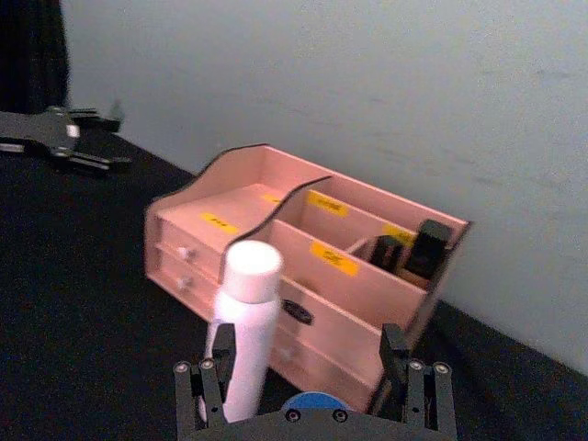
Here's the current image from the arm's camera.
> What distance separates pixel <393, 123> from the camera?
about 18.4 in
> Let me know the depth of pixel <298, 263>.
about 14.3 in
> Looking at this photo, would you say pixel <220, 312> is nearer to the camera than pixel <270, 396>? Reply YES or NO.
YES
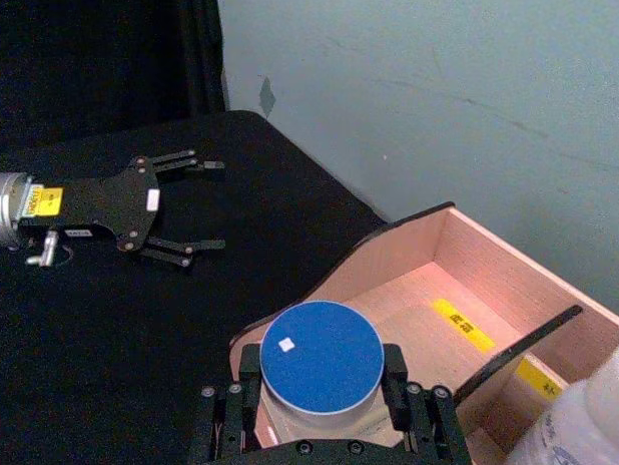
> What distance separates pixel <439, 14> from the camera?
about 13.9 in
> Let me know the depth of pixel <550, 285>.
about 9.6 in
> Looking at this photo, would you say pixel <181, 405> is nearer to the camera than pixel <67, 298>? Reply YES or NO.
YES
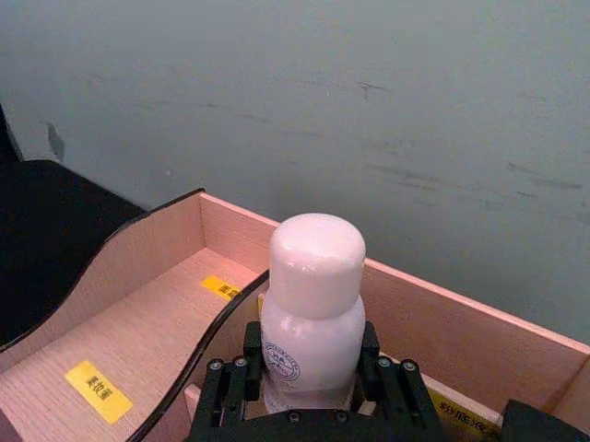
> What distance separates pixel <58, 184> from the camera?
about 24.3 in
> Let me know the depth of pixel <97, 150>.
about 22.8 in
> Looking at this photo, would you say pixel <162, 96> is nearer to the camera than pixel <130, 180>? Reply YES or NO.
YES
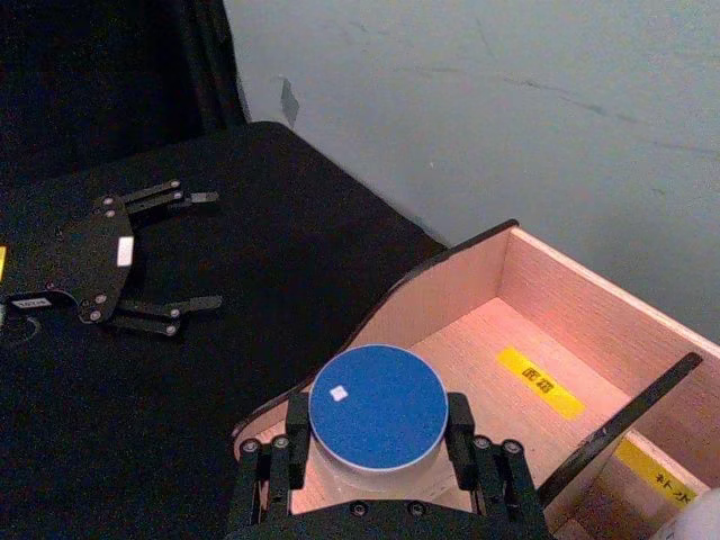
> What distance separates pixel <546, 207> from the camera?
about 13.2 in
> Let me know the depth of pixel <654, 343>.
about 7.9 in
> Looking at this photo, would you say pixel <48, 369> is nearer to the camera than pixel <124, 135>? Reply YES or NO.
YES
